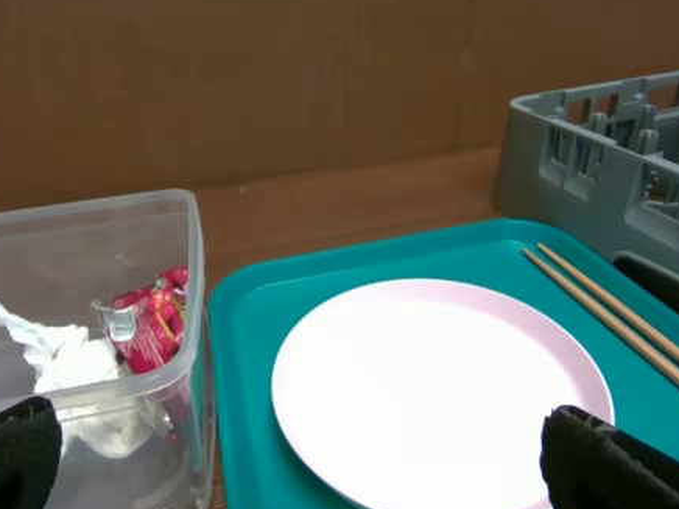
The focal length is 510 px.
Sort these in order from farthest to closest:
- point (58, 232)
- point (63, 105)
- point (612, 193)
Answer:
point (63, 105) > point (612, 193) > point (58, 232)

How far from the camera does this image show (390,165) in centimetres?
62.6

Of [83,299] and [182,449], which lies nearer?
[182,449]

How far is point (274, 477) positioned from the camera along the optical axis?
0.265 m

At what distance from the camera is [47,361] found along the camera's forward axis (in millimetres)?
274

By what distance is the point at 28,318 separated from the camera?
349mm

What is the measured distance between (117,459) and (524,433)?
0.672 feet

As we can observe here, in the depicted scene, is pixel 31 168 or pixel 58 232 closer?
pixel 58 232

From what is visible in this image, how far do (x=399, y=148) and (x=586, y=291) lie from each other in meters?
0.314

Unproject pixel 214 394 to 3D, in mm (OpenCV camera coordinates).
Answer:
(-77, 85, 305)

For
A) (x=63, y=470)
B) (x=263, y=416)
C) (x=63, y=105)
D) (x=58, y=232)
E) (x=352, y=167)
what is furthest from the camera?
(x=352, y=167)

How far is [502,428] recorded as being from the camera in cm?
28.0

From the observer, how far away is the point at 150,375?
188mm

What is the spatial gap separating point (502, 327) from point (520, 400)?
0.055m

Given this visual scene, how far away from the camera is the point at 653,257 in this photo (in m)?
0.365

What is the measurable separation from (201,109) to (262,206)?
13.2 centimetres

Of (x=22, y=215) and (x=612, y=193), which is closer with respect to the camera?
(x=22, y=215)

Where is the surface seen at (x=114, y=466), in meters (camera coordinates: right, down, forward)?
(-0.100, 0.094, 0.217)

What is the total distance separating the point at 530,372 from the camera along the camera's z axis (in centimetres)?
31.1

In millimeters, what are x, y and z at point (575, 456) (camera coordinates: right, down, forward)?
(40, 34, 89)

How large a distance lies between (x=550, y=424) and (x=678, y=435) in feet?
0.787

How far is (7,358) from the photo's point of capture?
1.131 ft

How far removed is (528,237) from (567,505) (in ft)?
1.253
